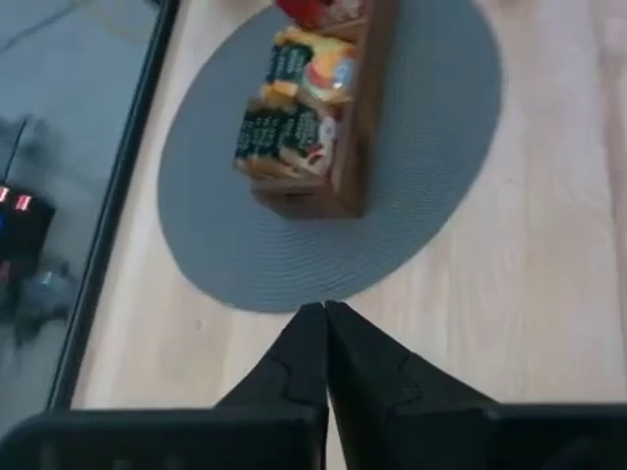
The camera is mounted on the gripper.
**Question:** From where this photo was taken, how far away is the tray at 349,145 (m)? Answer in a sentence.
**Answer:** The tray at 349,145 has a depth from the camera of 0.328 m.

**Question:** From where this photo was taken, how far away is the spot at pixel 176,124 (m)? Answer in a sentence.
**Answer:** The spot at pixel 176,124 has a depth from the camera of 0.519 m.

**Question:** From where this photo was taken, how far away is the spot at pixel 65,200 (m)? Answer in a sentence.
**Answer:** The spot at pixel 65,200 has a depth from the camera of 2.386 m.

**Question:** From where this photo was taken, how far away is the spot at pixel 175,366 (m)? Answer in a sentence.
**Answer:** The spot at pixel 175,366 has a depth from the camera of 0.398 m.

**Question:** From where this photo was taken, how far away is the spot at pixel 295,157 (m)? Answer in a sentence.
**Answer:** The spot at pixel 295,157 has a depth from the camera of 0.320 m.

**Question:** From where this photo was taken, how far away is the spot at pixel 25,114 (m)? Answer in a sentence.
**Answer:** The spot at pixel 25,114 has a depth from the camera of 2.880 m.

